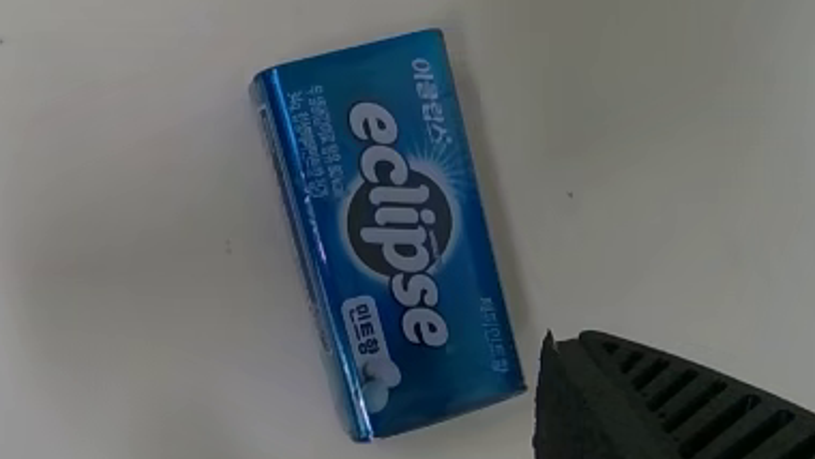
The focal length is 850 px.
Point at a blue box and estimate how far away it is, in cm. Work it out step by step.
Pixel: (363, 129)
Edge pixels: (343, 49), (433, 421)
Apparent size = √((433 - 343)² + (421 - 49)²) = 383 px
True size ≈ 7.6 cm
Distance = focal length × true size / apparent size = 850 × 7.6 / 383 = 16.9 cm
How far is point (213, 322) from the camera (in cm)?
18.3
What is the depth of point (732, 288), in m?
0.202
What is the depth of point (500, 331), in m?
0.174
